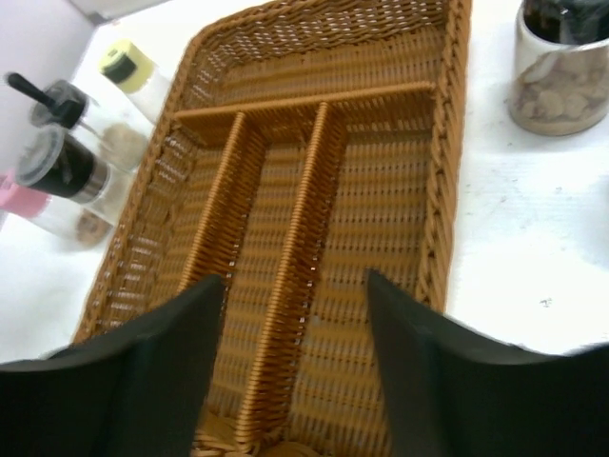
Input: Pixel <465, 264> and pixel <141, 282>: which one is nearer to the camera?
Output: pixel <465, 264>
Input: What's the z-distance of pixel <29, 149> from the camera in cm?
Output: 32.9 cm
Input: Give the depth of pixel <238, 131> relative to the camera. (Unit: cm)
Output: 33.1 cm
